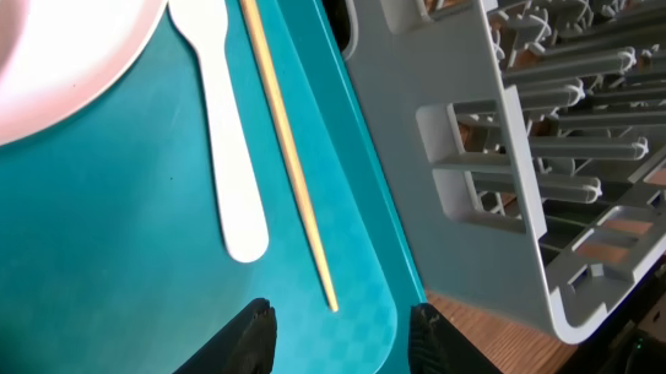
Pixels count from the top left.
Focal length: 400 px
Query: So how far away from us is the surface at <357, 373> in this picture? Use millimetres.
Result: about 254 mm
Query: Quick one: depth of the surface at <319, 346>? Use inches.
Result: about 9.4 in
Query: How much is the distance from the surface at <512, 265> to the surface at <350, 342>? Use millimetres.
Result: about 114 mm
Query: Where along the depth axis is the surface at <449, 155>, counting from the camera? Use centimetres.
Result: about 19.3 cm
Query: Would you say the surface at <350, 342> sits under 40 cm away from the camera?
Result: yes
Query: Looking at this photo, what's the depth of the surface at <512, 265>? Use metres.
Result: about 0.183 m
